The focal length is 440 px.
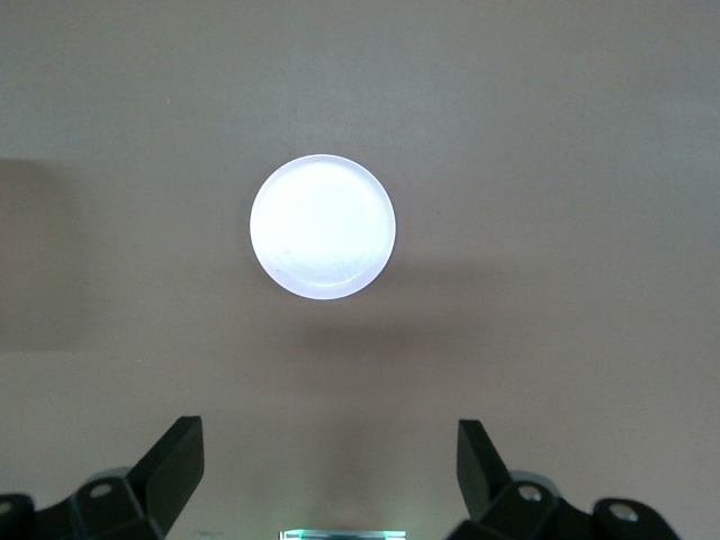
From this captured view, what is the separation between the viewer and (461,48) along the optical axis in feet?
1.734

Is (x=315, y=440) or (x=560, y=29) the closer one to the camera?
(x=560, y=29)

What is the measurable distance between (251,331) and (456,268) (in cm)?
29.0

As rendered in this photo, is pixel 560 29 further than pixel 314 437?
No

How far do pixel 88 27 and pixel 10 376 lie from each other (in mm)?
478

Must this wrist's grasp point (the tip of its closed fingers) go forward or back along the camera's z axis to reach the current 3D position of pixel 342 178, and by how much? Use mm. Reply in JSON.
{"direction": "forward", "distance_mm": 385}

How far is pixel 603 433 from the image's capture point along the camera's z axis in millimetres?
630

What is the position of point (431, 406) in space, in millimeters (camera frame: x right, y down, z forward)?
(98, 193, 620)

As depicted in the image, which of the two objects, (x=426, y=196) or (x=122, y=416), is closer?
(x=426, y=196)

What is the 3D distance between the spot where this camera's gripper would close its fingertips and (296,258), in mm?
421

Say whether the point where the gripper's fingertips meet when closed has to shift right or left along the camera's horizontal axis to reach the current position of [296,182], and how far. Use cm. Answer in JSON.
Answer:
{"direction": "left", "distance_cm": 7.3}

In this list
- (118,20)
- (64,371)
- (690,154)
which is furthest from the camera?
(64,371)

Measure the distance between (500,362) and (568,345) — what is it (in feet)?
0.322

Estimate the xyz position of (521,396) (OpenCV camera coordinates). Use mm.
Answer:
(226, 178, 618)

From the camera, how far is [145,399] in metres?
0.615

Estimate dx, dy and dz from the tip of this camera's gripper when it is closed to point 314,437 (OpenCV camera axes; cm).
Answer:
(-5.9, 18.0, 46.5)

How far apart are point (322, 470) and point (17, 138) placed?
1.978 feet

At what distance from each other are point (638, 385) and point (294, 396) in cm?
49.1

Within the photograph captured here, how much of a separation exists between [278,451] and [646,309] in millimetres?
556

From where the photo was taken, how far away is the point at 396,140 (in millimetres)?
549

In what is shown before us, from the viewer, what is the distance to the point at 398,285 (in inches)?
23.04

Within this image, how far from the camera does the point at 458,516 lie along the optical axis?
657 millimetres

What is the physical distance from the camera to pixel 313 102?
53.9 cm

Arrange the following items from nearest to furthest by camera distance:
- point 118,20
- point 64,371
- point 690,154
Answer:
point 118,20, point 690,154, point 64,371

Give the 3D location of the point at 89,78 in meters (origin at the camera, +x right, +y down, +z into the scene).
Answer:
(-0.337, -0.238, 0.531)

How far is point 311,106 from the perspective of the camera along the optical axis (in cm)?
54.0

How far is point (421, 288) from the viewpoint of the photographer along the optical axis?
0.586m
